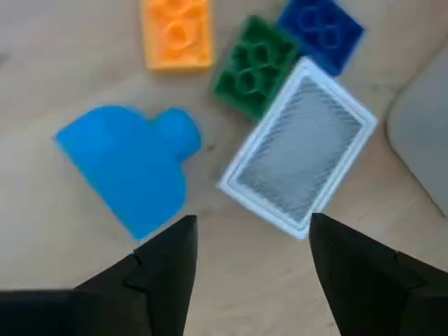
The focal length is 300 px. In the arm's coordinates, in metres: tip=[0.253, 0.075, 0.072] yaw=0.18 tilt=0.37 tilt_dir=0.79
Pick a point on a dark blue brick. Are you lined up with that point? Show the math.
Dark blue brick: pixel (320, 29)
Where the gripper would land: (202, 185)
Gap right in the image ≈ 0.062 m
Gap up in the image ≈ 0.088 m
Image right, in the arm's axes = (cos(yaw), sin(yaw)) = (cos(0.18), sin(0.18)) = (0.984, 0.179)
Image up, in the arm's axes = (-sin(yaw), cos(yaw)) = (-0.179, 0.984)
Move = gap right × image right + gap up × image up = 0.062 × (0.984, 0.179) + 0.088 × (-0.179, 0.984) = (0.045, 0.098) m
New position = tip + move = (0.253, 0.075) + (0.045, 0.098) = (0.298, 0.173) m
Distance to move = √(0.045² + 0.098²) = 0.108 m
Lined up (within 0.02 m)? 0.108 ≥ 0.02, so no
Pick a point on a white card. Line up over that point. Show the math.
White card: pixel (297, 154)
Where the gripper would land: (202, 185)
Gap right in the image ≈ 0.052 m
Gap up in the image ≈ 0.019 m
Image right, in the arm's axes = (cos(yaw), sin(yaw)) = (cos(0.18), sin(0.18)) = (0.984, 0.179)
Image up, in the arm's axes = (-sin(yaw), cos(yaw)) = (-0.179, 0.984)
Move = gap right × image right + gap up × image up = 0.052 × (0.984, 0.179) + 0.019 × (-0.179, 0.984) = (0.048, 0.028) m
New position = tip + move = (0.253, 0.075) + (0.048, 0.028) = (0.301, 0.103) m
Distance to move = √(0.048² + 0.028²) = 0.056 m
Lined up before moving (within 0.02 m)? 0.056 ≥ 0.02, so no
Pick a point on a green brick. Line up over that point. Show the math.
Green brick: pixel (250, 65)
Where the gripper would land: (202, 185)
Gap right in the image ≈ 0.021 m
Gap up in the image ≈ 0.067 m
Image right, in the arm's axes = (cos(yaw), sin(yaw)) = (cos(0.18), sin(0.18)) = (0.984, 0.179)
Image up, in the arm's axes = (-sin(yaw), cos(yaw)) = (-0.179, 0.984)
Move = gap right × image right + gap up × image up = 0.021 × (0.984, 0.179) + 0.067 × (-0.179, 0.984) = (0.009, 0.070) m
New position = tip + move = (0.253, 0.075) + (0.009, 0.070) = (0.262, 0.145) m
Distance to move = √(0.009² + 0.070²) = 0.071 m
Lined up before moving (within 0.02 m)? 0.071 ≥ 0.02, so no
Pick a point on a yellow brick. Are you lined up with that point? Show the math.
Yellow brick: pixel (176, 33)
Where the gripper would land: (202, 185)
Gap right in the image ≈ -0.017 m
Gap up in the image ≈ 0.081 m
Image right, in the arm's axes = (cos(yaw), sin(yaw)) = (cos(0.18), sin(0.18)) = (0.984, 0.179)
Image up, in the arm's axes = (-sin(yaw), cos(yaw)) = (-0.179, 0.984)
Move = gap right × image right + gap up × image up = -0.017 × (0.984, 0.179) + 0.081 × (-0.179, 0.984) = (-0.031, 0.077) m
New position = tip + move = (0.253, 0.075) + (-0.031, 0.077) = (0.222, 0.152) m
Distance to move = √((-0.031)² + 0.077²) = 0.083 m
Lined up (within 0.02 m)? 0.083 ≥ 0.02, so no
